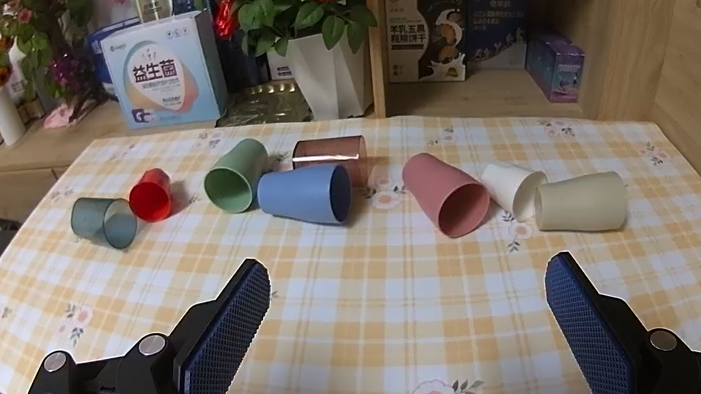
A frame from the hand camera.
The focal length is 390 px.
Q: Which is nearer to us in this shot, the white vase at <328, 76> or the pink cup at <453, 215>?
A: pink cup
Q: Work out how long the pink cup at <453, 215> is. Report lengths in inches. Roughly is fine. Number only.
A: 5
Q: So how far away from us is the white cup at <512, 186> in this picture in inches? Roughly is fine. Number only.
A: 17
